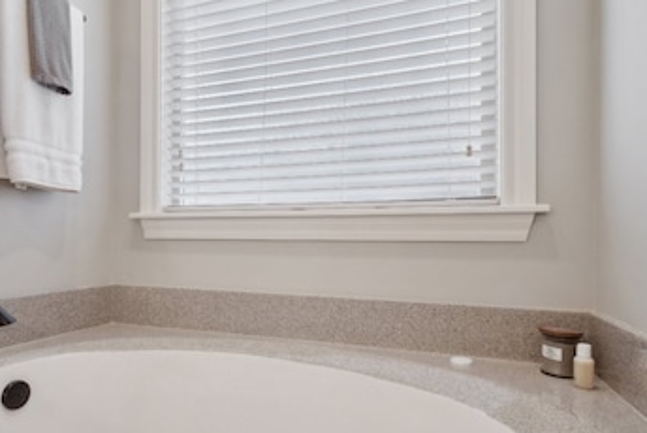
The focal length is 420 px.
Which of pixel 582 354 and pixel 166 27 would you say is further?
pixel 166 27

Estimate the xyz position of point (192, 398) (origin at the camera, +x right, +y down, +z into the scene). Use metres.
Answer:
(-0.40, 0.55, 1.17)

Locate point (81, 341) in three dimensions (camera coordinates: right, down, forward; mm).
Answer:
(-786, 407, 1247)

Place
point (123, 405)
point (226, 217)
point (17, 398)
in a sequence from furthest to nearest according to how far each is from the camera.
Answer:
point (226, 217) > point (123, 405) > point (17, 398)

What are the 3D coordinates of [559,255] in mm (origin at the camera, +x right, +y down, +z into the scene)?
(624, 114, 1186)

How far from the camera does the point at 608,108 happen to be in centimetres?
110

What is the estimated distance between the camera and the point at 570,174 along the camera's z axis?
119 cm

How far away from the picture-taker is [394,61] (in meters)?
1.35

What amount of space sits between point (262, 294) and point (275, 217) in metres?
0.26

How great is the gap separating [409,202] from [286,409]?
0.70 metres

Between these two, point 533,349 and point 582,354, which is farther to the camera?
point 533,349

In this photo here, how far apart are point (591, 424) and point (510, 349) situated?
1.37 feet

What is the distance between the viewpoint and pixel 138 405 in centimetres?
117

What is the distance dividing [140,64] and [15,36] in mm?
468

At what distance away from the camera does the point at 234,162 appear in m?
1.48

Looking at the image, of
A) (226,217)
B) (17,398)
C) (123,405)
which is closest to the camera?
(17,398)

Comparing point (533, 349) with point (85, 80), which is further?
point (85, 80)

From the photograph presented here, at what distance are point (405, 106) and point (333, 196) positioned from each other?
346mm

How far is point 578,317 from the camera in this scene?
1.15 metres

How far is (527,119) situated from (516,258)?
376 millimetres

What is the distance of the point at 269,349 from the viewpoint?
1232 mm

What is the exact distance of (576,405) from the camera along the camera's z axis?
86 centimetres

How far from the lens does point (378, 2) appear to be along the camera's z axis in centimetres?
137
